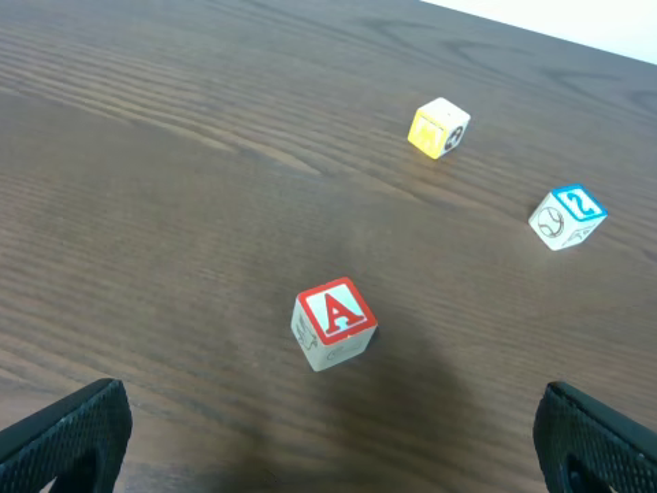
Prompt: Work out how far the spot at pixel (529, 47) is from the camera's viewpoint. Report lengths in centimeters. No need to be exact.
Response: 50 cm

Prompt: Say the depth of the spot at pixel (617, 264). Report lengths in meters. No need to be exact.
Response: 0.31 m

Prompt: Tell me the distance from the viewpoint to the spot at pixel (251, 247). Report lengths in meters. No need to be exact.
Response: 0.26 m

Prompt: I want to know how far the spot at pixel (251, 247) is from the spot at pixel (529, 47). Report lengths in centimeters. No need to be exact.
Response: 43 cm

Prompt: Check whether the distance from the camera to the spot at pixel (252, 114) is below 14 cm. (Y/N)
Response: N

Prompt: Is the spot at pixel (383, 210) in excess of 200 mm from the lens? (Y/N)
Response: Y

